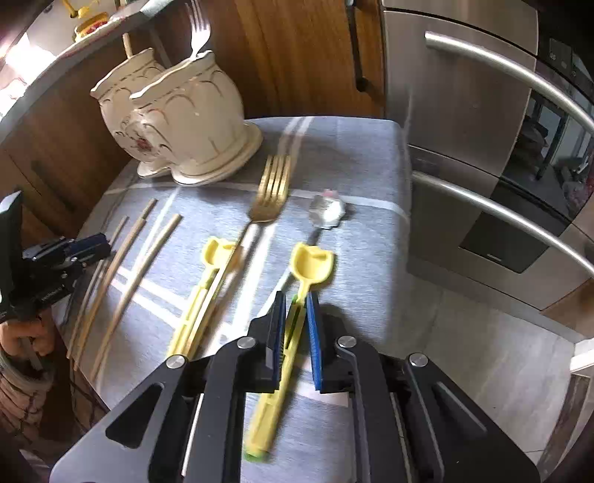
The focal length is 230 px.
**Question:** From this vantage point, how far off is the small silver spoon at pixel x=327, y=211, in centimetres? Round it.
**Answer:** I'd say 16 centimetres.

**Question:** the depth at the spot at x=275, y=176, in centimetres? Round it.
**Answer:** It's roughly 19 centimetres from the lens.

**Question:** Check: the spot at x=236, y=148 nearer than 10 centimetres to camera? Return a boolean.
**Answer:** false

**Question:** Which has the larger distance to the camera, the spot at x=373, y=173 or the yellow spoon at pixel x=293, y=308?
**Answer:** The more distant is the spot at x=373, y=173.

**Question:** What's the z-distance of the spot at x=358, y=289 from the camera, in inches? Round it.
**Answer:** Approximately 5 inches.

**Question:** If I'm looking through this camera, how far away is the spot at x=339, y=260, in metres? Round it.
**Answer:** I'd estimate 0.14 metres.

